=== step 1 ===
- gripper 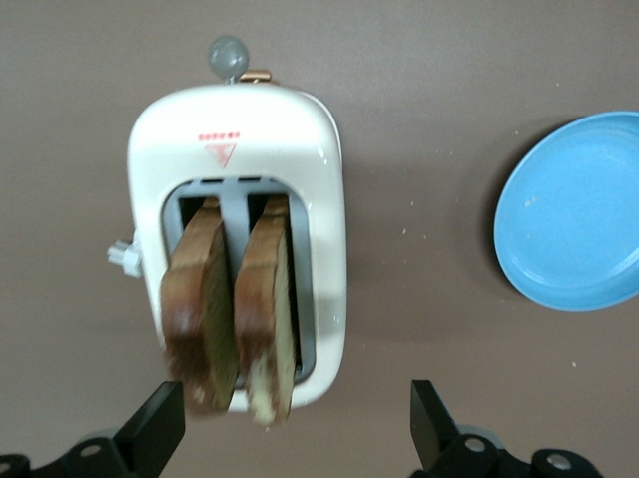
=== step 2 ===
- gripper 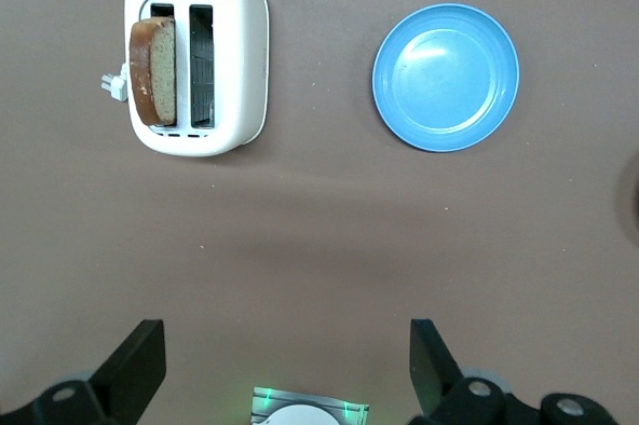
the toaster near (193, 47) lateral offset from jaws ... left: 12 centimetres
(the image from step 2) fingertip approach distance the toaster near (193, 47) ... 30 centimetres
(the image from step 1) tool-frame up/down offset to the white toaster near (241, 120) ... up: 12 centimetres
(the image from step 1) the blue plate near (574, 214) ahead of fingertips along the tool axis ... 23 centimetres
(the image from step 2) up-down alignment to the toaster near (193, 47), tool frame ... up: 17 centimetres
